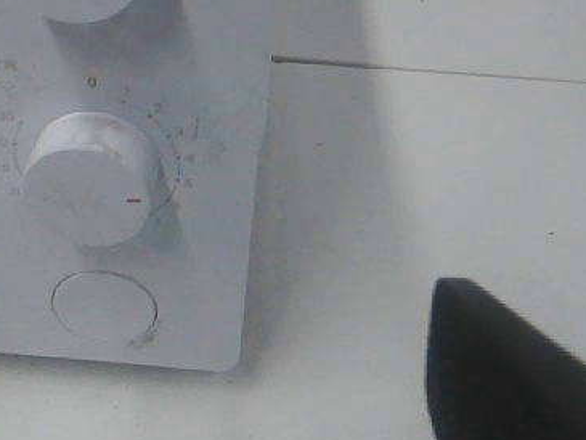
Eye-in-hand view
Lining my fingers up with the button @ x=101, y=305 takes a sideways move of 3.4 cm to the left.
The axial distance from the jaws to the button @ x=101, y=305 is 12.9 cm.
